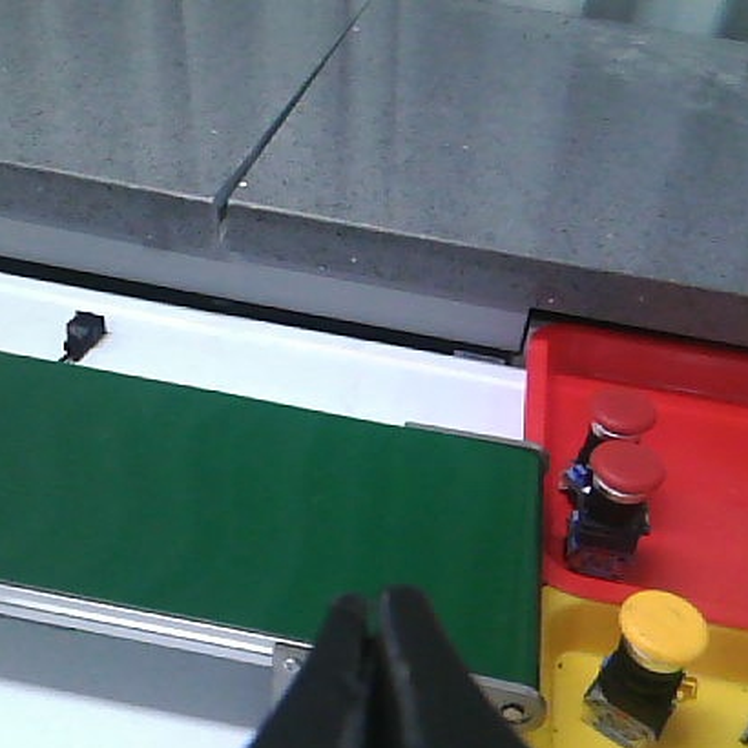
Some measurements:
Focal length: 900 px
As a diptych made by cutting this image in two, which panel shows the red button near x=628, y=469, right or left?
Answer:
right
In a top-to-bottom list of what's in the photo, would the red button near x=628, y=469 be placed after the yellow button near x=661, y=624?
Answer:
no
